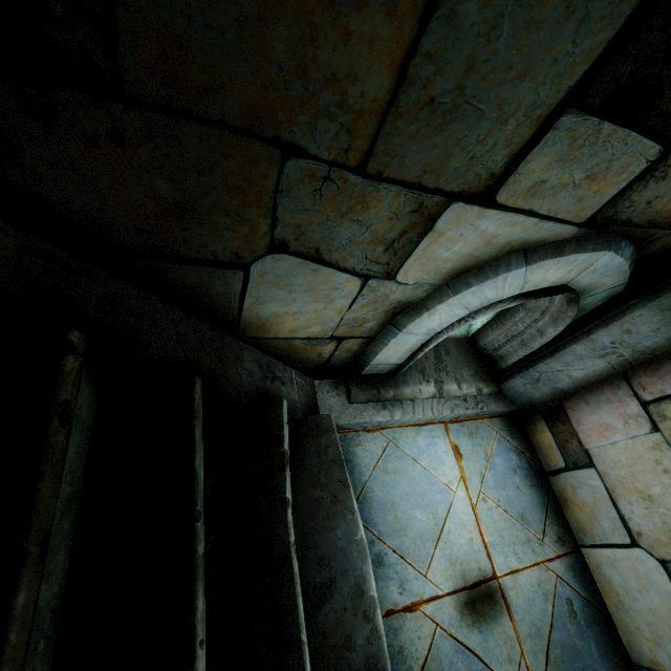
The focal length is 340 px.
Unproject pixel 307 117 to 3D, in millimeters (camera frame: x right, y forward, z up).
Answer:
(-63, 763, 495)

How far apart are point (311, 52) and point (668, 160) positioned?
1.18m

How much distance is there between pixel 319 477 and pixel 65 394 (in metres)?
1.14

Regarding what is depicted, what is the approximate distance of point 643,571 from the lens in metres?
1.84

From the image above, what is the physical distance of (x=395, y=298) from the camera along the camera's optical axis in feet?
4.85

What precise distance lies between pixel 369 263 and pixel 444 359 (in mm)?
1345

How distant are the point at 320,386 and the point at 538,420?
1654mm

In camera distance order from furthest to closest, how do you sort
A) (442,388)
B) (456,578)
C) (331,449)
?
1. (442,388)
2. (456,578)
3. (331,449)

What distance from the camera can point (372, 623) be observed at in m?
1.35

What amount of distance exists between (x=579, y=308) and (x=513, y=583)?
157cm

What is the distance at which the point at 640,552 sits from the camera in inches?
73.1

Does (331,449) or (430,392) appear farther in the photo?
(430,392)

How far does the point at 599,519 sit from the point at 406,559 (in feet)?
4.16

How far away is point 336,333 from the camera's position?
166 centimetres

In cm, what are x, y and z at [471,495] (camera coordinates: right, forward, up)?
(84, 208, -99)

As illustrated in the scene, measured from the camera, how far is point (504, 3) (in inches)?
25.5

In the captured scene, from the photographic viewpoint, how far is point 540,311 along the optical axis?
199cm

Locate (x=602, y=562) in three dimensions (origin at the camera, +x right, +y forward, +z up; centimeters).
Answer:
(161, 203, -137)

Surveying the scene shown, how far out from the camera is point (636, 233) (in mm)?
1383

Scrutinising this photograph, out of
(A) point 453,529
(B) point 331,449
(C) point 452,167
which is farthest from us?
(A) point 453,529

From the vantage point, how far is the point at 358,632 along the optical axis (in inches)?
52.0

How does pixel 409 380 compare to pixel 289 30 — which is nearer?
pixel 289 30

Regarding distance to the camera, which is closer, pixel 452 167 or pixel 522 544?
pixel 452 167
